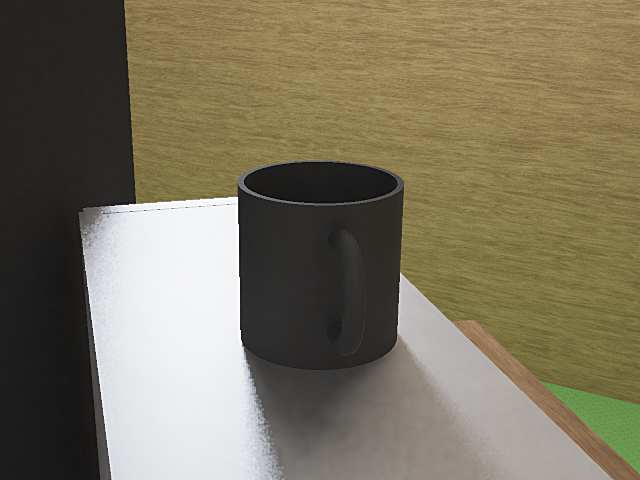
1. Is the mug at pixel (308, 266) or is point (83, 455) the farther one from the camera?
point (83, 455)
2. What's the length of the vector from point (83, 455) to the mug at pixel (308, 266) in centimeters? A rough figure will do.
40
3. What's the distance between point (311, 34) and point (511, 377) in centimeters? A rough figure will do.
214
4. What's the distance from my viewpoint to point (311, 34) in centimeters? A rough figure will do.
304
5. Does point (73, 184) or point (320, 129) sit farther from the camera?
point (320, 129)
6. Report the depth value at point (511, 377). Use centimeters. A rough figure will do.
111
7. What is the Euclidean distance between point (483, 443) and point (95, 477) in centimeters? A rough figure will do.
47
